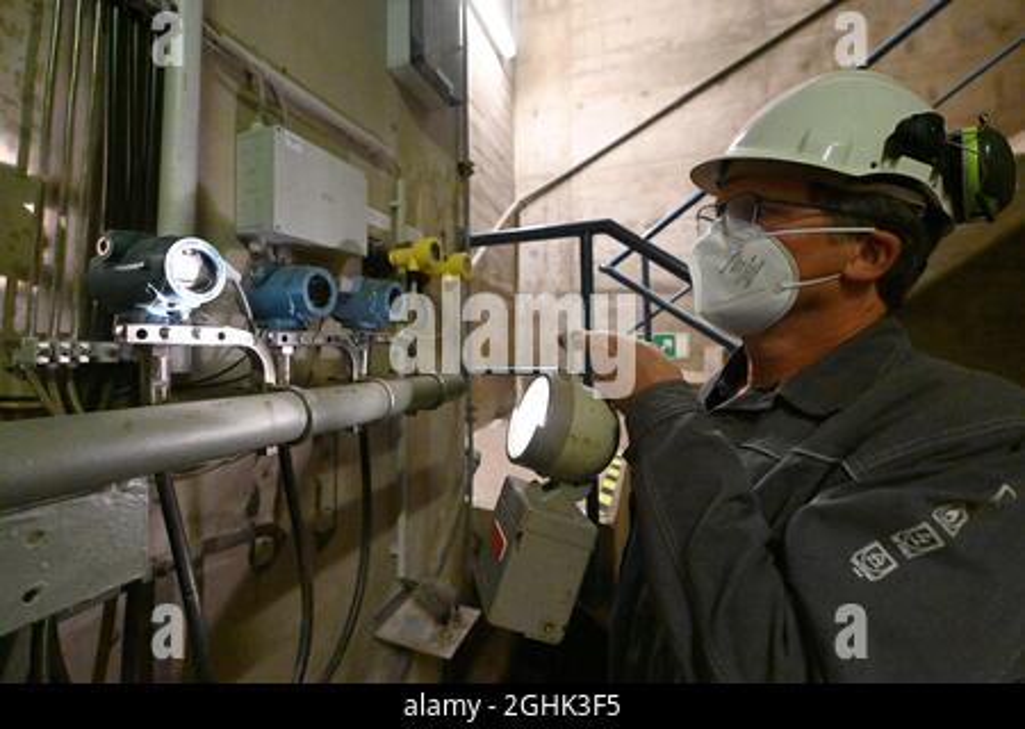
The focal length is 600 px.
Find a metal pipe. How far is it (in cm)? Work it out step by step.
Position in the image: (304, 99)
Edges: (206, 28), (399, 167)
Span in the image = √((399 − 206)² + (167 − 28)²) = 238 px
True span ≈ 32.2 cm
Depth = focal length × true span / span in the image = 600 × 32.2 / 238 = 81.2 cm
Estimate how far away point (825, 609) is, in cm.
41.5
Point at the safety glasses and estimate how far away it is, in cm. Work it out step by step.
Position in the image: (766, 215)
Edges: (698, 213), (873, 228)
Span in the image = √((873 − 698)² + (228 − 213)²) = 176 px
True span ≈ 17.6 cm
Depth = focal length × true span / span in the image = 600 × 17.6 / 176 = 60.0 cm
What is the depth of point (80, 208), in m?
0.565
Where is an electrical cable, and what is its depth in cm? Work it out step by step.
Position in the image: (363, 561)
Edges: (329, 682), (365, 429)
Span in the image = √((365 − 329)² + (682 − 429)²) = 256 px
True span ≈ 36.5 cm
Depth = focal length × true span / span in the image = 600 × 36.5 / 256 = 85.5 cm
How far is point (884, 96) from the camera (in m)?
0.592
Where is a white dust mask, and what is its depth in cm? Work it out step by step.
Position in the image: (748, 276)
Edges: (695, 292), (873, 228)
Span in the image = √((873 − 695)² + (292 − 228)²) = 189 px
True span ≈ 19.0 cm
Depth = focal length × true span / span in the image = 600 × 19.0 / 189 = 60.3 cm
